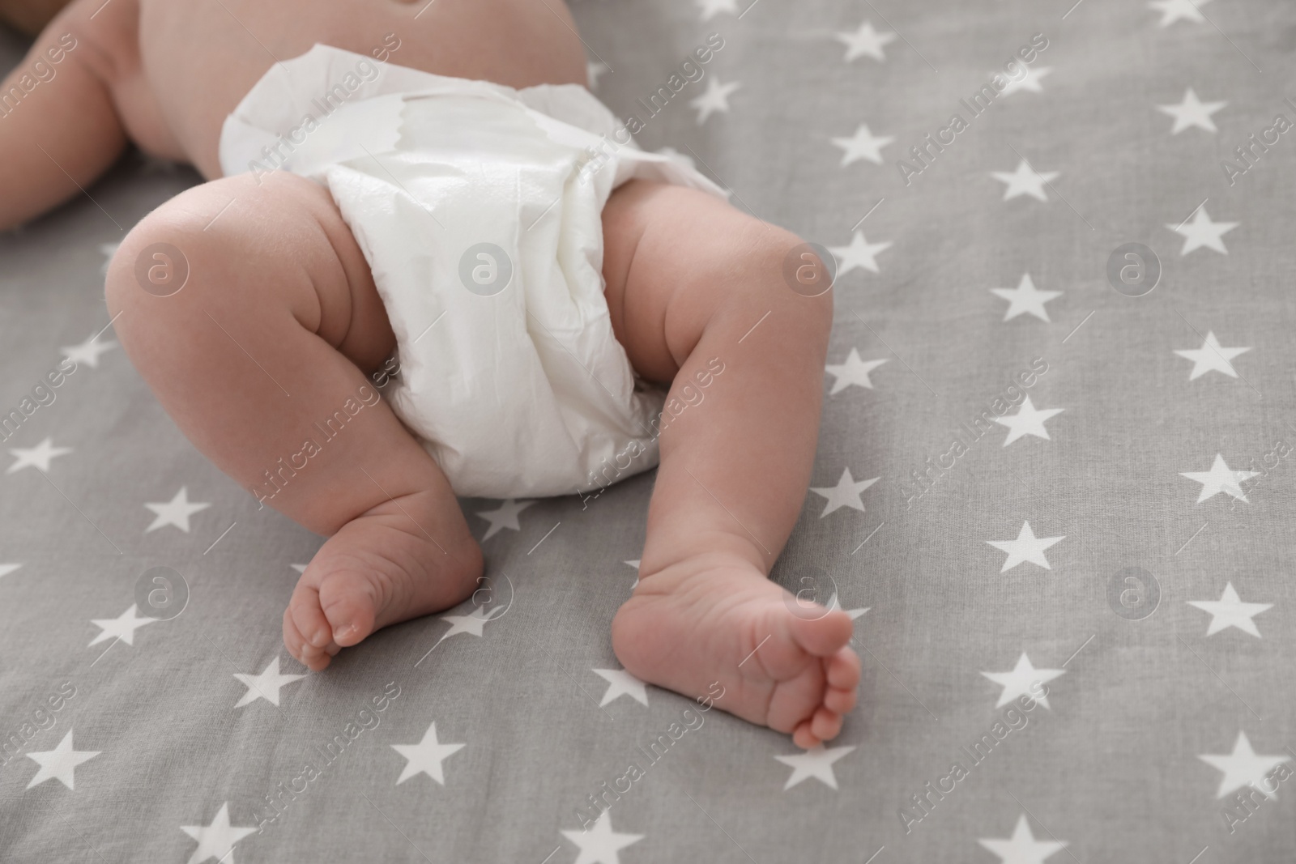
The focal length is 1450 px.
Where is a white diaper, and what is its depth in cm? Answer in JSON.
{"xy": [477, 255], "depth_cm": 47.2}
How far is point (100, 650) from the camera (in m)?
0.477
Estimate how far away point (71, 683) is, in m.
0.467
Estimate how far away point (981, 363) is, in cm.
51.9
